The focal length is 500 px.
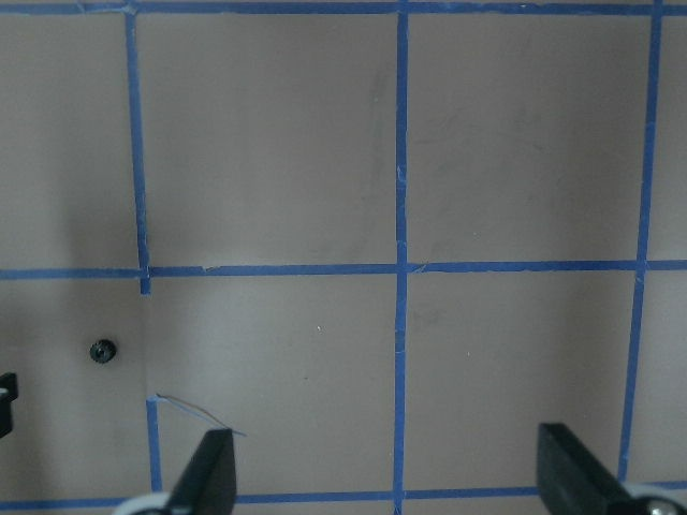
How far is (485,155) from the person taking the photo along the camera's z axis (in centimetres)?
47.3

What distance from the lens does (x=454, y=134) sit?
0.468 m

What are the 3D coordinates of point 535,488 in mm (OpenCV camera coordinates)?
(200, 244, 525)

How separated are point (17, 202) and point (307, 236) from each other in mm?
271

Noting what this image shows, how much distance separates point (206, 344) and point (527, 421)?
335 millimetres

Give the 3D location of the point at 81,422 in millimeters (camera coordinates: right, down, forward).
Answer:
(-263, 164, 496)

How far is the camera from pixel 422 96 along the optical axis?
1.517 ft

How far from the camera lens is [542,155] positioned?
0.475 metres

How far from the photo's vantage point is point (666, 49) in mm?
464

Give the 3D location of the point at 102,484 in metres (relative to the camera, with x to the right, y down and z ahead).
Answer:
(-0.247, 0.231, 0.506)

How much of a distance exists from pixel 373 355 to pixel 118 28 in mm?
383

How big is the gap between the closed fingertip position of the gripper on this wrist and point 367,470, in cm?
39.0

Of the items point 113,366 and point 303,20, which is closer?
point 303,20

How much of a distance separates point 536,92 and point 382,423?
1.162 feet

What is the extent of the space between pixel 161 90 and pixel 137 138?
49 mm

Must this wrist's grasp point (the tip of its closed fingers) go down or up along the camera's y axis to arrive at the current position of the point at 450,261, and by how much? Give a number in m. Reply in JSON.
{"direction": "up", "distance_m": 0.054}

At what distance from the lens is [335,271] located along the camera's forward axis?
483 millimetres

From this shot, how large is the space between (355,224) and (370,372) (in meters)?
0.149

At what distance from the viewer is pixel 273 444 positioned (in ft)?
1.663

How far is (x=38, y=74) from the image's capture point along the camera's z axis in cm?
44.6

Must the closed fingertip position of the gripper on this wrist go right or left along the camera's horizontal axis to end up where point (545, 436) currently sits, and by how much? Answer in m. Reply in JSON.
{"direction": "right", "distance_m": 0.044}

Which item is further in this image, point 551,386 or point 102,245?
point 551,386

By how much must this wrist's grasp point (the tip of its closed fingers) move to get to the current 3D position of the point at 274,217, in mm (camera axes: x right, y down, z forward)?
(-80, -96, 313)

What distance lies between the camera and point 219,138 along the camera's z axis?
461mm

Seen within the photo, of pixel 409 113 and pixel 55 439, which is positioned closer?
pixel 409 113
